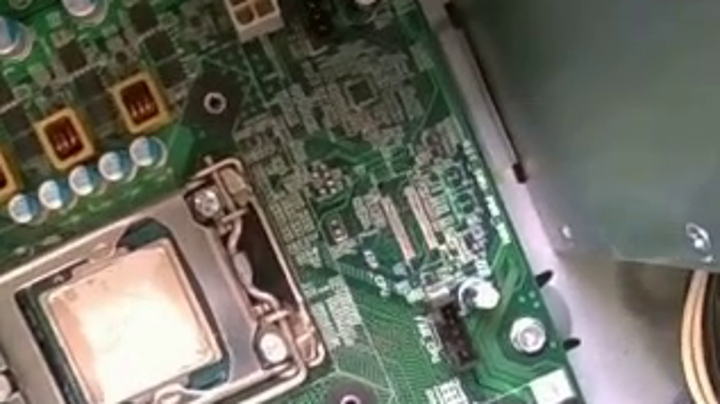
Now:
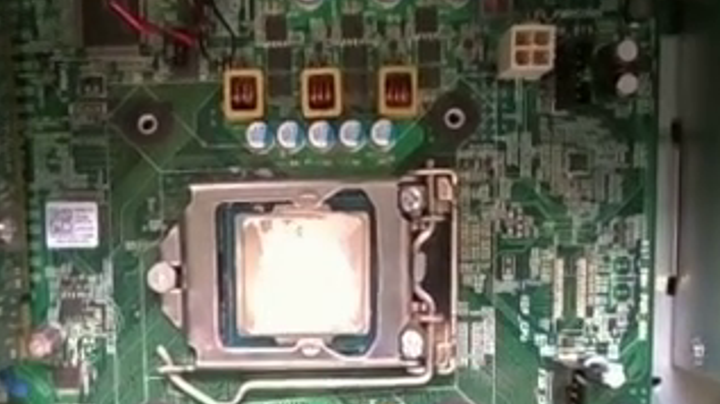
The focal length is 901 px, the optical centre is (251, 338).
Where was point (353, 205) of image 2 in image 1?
[147, 237]
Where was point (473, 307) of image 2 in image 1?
[320, 284]
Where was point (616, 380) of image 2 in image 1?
[489, 299]
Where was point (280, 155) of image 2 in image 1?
[60, 216]
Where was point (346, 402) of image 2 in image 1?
out of view
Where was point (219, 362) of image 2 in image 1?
out of view
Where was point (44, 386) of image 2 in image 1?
out of view
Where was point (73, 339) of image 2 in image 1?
out of view
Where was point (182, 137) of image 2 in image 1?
out of view
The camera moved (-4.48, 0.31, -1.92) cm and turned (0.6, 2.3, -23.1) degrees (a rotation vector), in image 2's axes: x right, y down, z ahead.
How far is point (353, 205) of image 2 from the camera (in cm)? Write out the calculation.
Match in image 1: (147, 237)
Lens distortion: small
With the camera's turn undone = (147, 237) rotated by (-0.6, -2.3, 23.1) degrees = (158, 206)
Shift in x = 158 − 353 = -195 px
Pixels from centre = 158 − 251 = -93 px
Depth = (focal length × move right − pixels from centre × move ahead) / shift = (901 × (-4.48) − (-93) × (-1.92)) / (-195) = (-4036.48 − 178.56) / (-195) = -4215.04 / (-195) = 21.6 cm
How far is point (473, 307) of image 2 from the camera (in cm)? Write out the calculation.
Match in image 1: (320, 284)
Lens distortion: small
With the camera's turn undone = (320, 284) rotated by (-0.6, -2.3, 23.1) degrees = (298, 317)
Shift in x = 298 − 473 = -175 px
Pixels from centre = 298 − 251 = 47 px
Depth = (focal length × move right − pixels from centre × move ahead) / shift = (901 × (-4.48) − 47 × (-1.92)) / (-175) = (-4036.48 − (-90.24)) / (-175) = -3946.24 / (-175) = 22.5 cm
